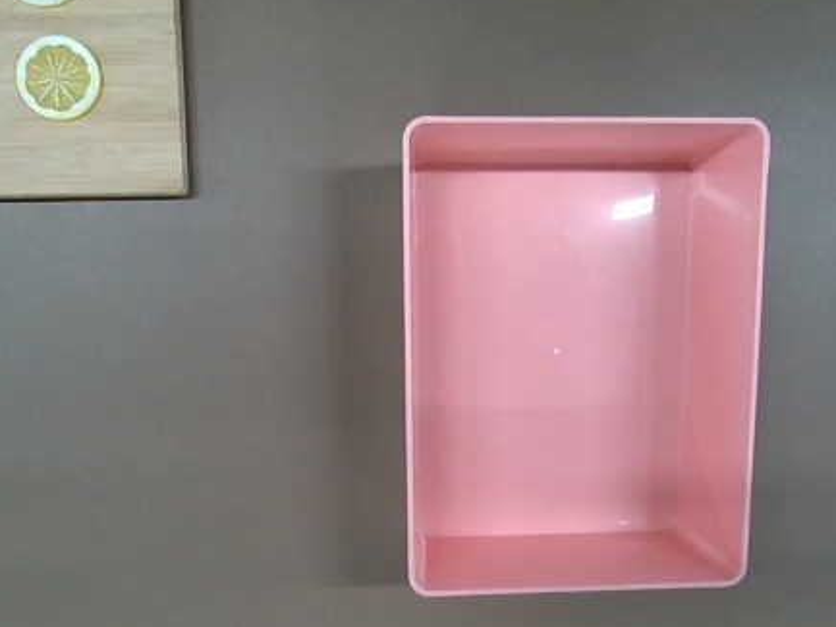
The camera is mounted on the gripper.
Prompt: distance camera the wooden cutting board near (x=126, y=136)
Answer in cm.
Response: The camera is 55.4cm from the wooden cutting board near (x=126, y=136).

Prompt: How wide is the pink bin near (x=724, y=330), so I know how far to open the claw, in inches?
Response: Somewhere near 9.9in.

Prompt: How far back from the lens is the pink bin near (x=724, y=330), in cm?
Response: Around 54.3cm.

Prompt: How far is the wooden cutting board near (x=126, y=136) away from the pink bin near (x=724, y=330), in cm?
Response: It's about 46.5cm.

